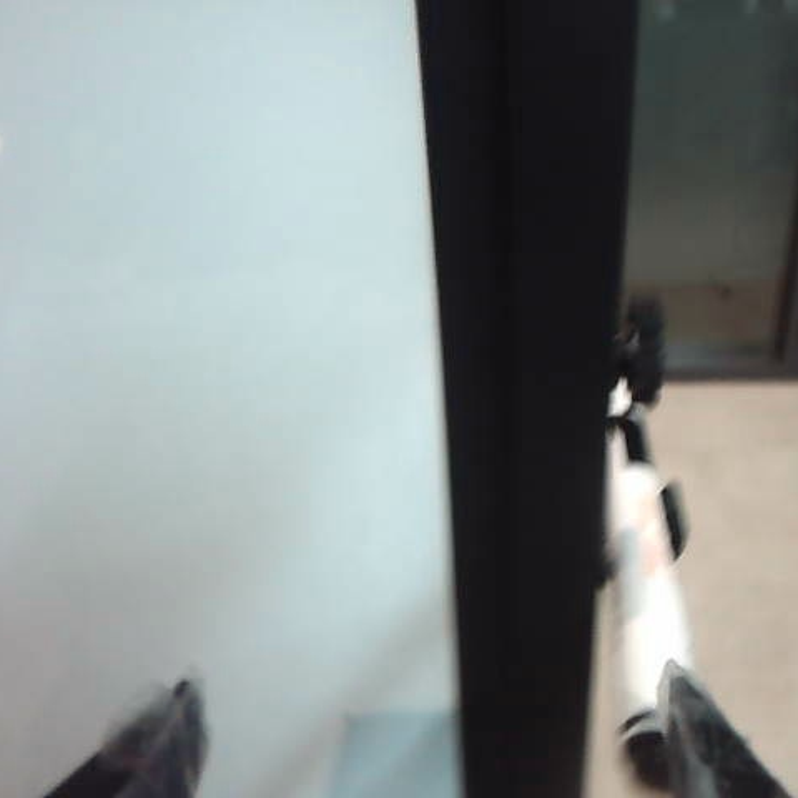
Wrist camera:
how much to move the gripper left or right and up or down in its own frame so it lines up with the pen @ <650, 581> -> 40 mm right, 41 mm down
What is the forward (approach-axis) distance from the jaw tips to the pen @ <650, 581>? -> 60 mm
